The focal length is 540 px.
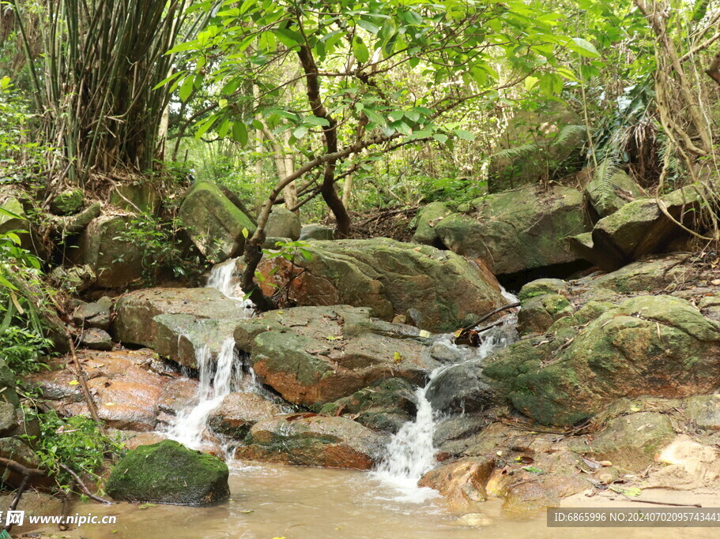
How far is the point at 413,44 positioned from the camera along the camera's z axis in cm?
329

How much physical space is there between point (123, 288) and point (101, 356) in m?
1.56

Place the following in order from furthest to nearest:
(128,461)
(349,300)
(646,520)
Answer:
(349,300) > (128,461) > (646,520)

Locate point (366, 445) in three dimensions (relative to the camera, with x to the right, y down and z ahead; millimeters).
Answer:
(50, 1427, 4368)

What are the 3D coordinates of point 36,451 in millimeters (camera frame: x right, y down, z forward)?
(-2071, 1170, 3432)

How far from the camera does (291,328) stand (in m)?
5.63

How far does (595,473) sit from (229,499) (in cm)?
234

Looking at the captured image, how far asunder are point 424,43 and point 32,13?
7481 millimetres

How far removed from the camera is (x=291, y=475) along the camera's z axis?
161 inches

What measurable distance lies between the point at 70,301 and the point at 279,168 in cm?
665

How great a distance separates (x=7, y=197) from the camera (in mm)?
6290

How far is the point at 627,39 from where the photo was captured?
25.0ft

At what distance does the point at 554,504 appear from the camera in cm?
313

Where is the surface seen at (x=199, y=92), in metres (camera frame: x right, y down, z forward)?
(-3.14, -3.46, 10.50)

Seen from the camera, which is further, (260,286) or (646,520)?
(260,286)

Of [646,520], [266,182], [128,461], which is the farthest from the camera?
[266,182]

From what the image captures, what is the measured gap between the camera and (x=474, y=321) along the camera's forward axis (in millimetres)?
6438

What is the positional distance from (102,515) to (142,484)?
1.06 feet

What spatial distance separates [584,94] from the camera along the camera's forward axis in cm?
794

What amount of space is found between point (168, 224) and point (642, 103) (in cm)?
706

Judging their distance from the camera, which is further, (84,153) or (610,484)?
(84,153)

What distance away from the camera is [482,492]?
3.42m

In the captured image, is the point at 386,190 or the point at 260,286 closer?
the point at 260,286
